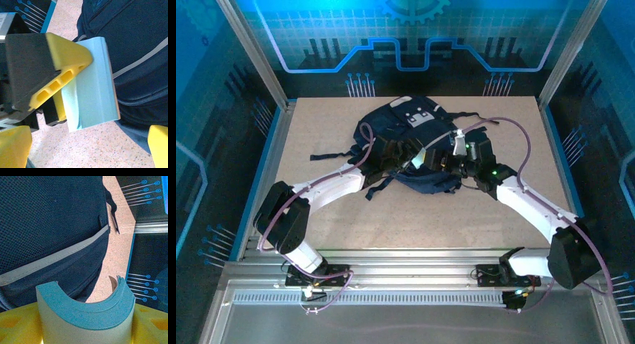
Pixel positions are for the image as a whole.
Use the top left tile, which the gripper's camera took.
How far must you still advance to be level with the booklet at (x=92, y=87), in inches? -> Roughly 1.5 inches.
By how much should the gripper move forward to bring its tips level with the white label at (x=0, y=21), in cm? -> Roughly 10.8 centimeters.
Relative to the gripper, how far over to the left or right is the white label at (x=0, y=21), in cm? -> Left by 9.8 centimeters.
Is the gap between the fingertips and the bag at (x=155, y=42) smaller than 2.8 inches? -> No.
